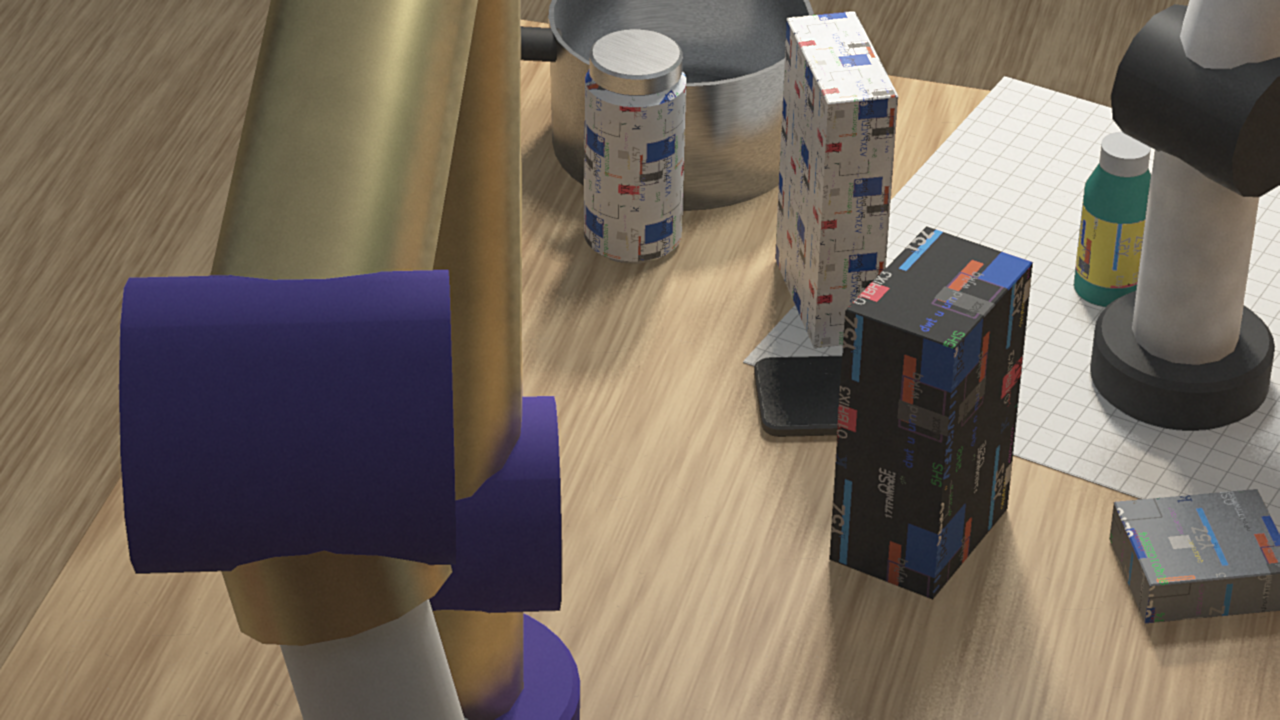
Which sits further from the lens, point (536, 5) or the bottle at (1113, 221)? Answer: Point (536, 5)
Tell me the distance between the jar at (634, 146) and the box at (928, 410). Answer: 1.1 ft
What is the depth value of the box at (928, 410)? Answer: 5.9 ft
Could you tell me how far apart point (536, 5) and the bottle at (1113, 221) really are? Answer: 6.9 ft
Is it the case that point (572, 171) is closer to the camera than point (1245, 85)? Answer: No
How far into the scene is point (554, 12), counting from the camera? Answer: 7.2 ft
Please give distance of point (571, 210) from point (554, 12). Answer: 0.4 ft
